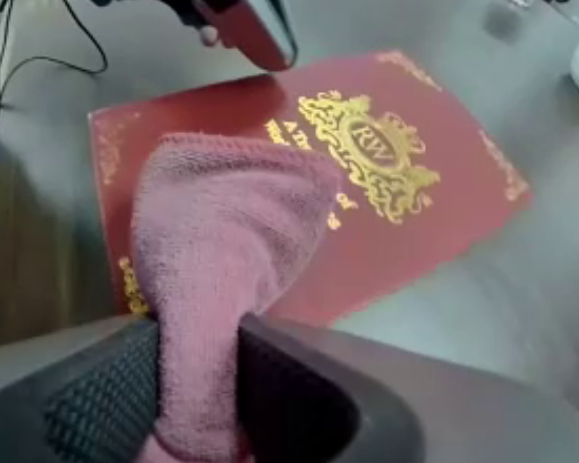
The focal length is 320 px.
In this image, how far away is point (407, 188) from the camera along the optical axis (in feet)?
0.643

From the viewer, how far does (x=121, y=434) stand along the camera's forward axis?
7.7 cm

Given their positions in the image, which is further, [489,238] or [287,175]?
[489,238]

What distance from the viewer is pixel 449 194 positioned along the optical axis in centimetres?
20.0

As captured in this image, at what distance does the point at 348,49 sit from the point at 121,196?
0.308 m

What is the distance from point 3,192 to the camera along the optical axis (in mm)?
177

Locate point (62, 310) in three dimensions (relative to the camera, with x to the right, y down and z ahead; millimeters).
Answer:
(-132, 54, 162)

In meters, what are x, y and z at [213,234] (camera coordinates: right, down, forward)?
(-0.026, 0.002, 0.108)

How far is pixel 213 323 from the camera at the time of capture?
0.102m

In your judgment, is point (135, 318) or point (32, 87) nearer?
point (135, 318)

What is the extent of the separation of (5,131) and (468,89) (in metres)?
0.494

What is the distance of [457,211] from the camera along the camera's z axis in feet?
0.641

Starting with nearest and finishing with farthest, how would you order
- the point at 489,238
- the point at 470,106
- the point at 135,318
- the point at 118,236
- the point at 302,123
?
the point at 135,318 → the point at 118,236 → the point at 302,123 → the point at 489,238 → the point at 470,106

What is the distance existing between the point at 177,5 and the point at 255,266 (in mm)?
193

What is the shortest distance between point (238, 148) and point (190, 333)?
2.70 inches

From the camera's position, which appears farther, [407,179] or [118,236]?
[407,179]

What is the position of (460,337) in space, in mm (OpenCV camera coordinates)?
(108, 68, 201)

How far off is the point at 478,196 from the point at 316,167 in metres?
0.139

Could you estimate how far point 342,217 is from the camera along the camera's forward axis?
178 mm

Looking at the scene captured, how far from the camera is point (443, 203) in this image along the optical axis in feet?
0.643

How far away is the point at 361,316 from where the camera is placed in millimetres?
192

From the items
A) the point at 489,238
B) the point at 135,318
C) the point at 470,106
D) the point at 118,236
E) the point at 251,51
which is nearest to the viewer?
the point at 135,318

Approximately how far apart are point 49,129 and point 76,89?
0.055 m
